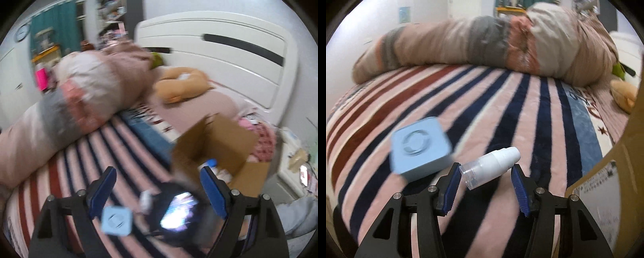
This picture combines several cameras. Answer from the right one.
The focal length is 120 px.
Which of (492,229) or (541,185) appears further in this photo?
(541,185)

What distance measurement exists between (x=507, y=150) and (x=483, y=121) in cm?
10.1

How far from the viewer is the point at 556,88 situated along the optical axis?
35.1cm

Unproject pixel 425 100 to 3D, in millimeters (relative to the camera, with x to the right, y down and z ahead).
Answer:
(-141, -86, 263)

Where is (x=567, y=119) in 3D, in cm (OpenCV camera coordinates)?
(18.8, -3.5, 22.9)

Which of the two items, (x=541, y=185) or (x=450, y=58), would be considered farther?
(x=450, y=58)

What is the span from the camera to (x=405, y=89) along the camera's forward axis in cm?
30.7

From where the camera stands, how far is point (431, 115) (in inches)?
8.71

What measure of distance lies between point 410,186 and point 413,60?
0.603m

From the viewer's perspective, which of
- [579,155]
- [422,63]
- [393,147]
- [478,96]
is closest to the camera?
[393,147]

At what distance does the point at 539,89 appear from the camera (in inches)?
12.87

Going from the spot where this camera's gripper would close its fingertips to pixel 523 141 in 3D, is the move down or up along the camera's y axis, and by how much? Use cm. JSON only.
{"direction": "up", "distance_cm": 2.7}

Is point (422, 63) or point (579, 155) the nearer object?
point (579, 155)

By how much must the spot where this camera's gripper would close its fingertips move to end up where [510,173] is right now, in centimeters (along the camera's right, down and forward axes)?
(3.1, 1.2, 1.9)

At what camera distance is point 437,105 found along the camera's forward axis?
245 millimetres

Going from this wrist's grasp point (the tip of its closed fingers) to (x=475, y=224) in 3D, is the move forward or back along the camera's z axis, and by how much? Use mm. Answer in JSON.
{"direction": "back", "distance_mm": 24}

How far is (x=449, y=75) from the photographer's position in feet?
1.235

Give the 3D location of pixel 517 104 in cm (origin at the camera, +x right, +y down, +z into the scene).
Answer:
(7.3, -6.9, 25.7)

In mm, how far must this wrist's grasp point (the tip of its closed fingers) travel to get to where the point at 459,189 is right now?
41

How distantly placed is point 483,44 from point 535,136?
381 mm

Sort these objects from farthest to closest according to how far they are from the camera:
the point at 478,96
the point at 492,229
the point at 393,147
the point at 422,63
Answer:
the point at 422,63, the point at 478,96, the point at 393,147, the point at 492,229

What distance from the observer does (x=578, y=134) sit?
19.9 centimetres

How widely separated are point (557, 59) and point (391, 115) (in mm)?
526

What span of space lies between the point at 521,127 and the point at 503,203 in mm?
133

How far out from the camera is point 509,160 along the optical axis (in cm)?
10.8

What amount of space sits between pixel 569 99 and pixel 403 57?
2.463 feet

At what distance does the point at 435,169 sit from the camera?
140 mm
